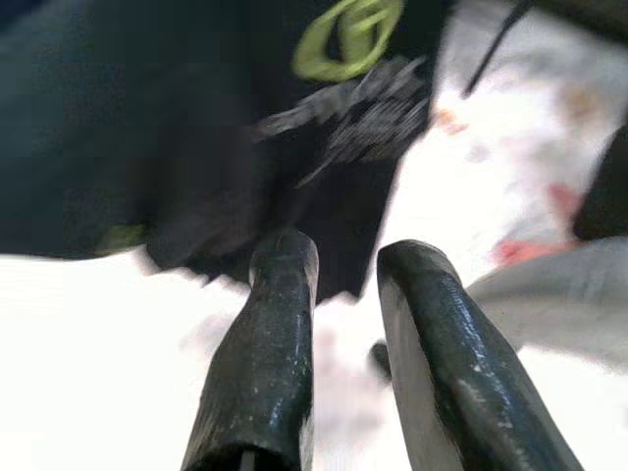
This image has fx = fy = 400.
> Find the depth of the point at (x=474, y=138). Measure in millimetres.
1056 mm.
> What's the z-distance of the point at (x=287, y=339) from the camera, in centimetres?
6.1 cm.
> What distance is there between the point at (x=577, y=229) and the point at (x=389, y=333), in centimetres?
92.9 cm.
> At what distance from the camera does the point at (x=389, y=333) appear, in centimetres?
8.1 cm.
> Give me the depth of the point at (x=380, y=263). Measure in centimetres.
9.0 cm.
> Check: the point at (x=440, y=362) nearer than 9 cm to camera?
Yes.
